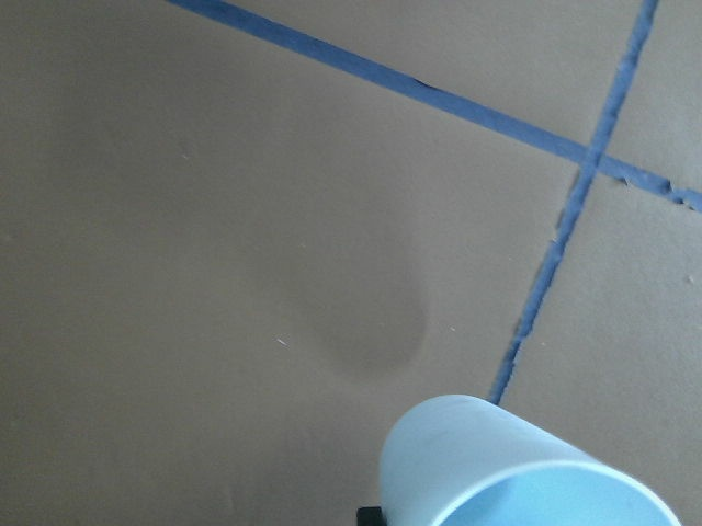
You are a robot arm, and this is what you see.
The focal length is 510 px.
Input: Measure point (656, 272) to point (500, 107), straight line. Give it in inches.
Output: 5.0 in
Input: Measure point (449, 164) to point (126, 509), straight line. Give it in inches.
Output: 9.6 in
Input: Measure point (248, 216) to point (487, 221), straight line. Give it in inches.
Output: 4.9 in
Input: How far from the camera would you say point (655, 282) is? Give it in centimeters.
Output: 28.1 cm
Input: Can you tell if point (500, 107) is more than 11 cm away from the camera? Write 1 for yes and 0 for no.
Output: 1
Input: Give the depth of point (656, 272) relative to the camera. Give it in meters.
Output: 0.281 m
